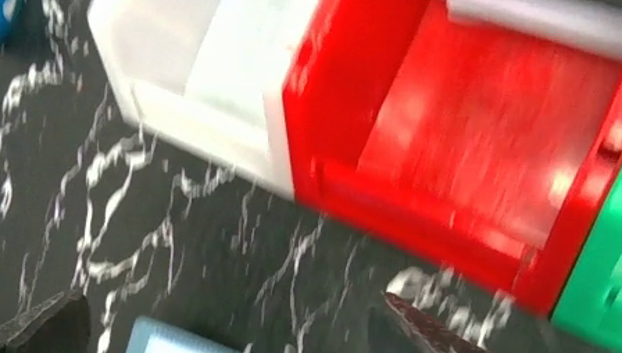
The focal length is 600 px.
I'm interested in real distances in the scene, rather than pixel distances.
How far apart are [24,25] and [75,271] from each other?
191 mm

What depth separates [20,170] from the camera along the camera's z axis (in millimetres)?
415

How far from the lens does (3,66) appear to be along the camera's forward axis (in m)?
0.439

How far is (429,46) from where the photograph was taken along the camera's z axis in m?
0.301

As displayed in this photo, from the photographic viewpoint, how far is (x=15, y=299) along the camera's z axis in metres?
0.398

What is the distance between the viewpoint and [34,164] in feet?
1.345

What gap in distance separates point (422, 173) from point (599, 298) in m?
0.102

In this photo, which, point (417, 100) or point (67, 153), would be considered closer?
point (417, 100)

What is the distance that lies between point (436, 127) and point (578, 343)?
0.371 ft

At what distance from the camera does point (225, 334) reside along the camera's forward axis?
12.78 inches

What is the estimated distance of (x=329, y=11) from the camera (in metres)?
0.241

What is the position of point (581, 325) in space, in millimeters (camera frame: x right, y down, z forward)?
(99, 55, 226)

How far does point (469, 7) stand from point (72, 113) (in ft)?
0.857

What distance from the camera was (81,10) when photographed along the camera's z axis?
0.413m

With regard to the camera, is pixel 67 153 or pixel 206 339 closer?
pixel 206 339

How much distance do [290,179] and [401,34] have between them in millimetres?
86

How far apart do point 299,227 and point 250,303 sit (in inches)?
1.97

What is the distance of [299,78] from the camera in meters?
0.242

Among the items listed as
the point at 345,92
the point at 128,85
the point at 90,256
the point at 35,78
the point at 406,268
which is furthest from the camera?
the point at 35,78

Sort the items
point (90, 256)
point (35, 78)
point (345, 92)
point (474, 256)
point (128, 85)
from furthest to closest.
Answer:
1. point (35, 78)
2. point (90, 256)
3. point (128, 85)
4. point (345, 92)
5. point (474, 256)

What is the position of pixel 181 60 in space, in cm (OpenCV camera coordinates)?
(-7.6, -6.6, 34.9)

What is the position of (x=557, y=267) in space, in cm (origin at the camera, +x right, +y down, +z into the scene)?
(8.5, 3.2, 21.5)
